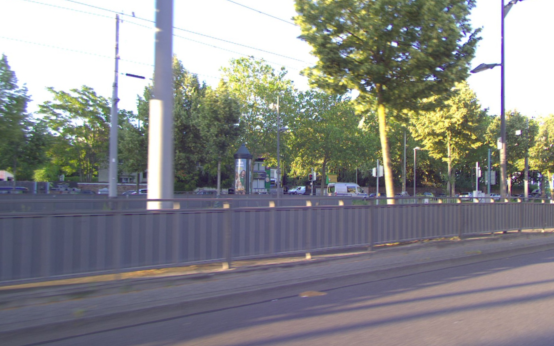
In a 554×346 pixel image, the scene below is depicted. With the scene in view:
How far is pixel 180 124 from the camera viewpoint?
2508 cm

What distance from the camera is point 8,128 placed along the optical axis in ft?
40.0

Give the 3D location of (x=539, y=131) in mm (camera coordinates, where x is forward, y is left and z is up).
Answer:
(37614, -30371, 4580)

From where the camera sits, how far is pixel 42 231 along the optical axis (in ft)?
11.6

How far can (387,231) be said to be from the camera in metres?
6.31

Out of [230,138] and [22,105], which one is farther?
[230,138]

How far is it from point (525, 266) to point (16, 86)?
17.3m

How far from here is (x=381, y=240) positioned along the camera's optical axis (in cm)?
623

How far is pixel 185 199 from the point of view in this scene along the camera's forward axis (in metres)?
4.31

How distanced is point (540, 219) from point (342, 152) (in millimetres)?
25620

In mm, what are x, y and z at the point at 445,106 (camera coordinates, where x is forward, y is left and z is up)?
(7366, -3822, 1446)

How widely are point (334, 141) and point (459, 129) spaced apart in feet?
40.5

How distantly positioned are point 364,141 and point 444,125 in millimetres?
9574

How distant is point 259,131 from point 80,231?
30.1 meters

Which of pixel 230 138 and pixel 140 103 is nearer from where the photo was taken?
pixel 230 138

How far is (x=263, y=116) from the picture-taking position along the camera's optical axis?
109 ft

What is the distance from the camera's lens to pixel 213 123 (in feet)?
54.4

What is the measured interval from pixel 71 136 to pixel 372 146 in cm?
3634

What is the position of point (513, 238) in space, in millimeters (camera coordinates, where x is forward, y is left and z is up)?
(8200, -6007, -1613)

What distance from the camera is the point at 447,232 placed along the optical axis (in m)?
7.22

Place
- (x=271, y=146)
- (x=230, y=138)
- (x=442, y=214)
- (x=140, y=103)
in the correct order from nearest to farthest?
(x=442, y=214)
(x=230, y=138)
(x=140, y=103)
(x=271, y=146)

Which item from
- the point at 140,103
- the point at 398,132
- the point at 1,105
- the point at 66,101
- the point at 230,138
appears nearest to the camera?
the point at 1,105

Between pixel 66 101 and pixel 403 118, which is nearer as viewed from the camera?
pixel 403 118
